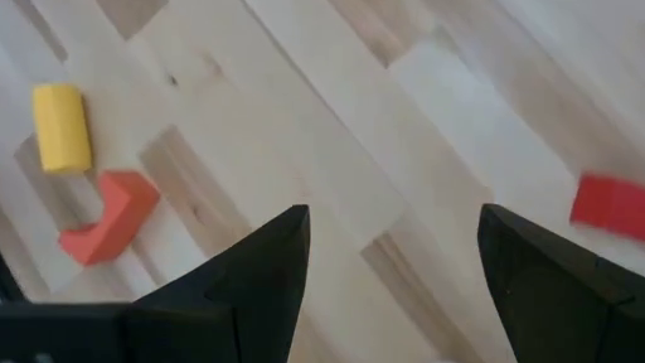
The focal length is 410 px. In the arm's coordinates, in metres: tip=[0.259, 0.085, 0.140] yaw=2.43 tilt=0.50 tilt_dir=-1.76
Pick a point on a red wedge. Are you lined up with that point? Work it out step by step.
Red wedge: pixel (635, 211)
Where the gripper would land: (439, 199)
Gap right in the image ≈ 0.107 m
Gap up in the image ≈ -0.006 m
Image right, in the arm's axes = (cos(yaw), sin(yaw)) = (cos(2.43), sin(2.43)) = (-0.757, 0.653)
Image up, in the arm's axes = (-sin(yaw), cos(yaw)) = (-0.653, -0.757)
Move = gap right · image right + gap up · image up = 0.107 · (-0.757, 0.653) + (-0.006) · (-0.653, -0.757) = (-0.077, 0.074) m
Target = tip + move = (0.259, 0.085) + (-0.077, 0.074) = (0.182, 0.159) m
Length of the move = √((-0.077)² + 0.074²) = 0.107 m
Lined up (within 0.02 m)? 0.107 ≥ 0.02, so no
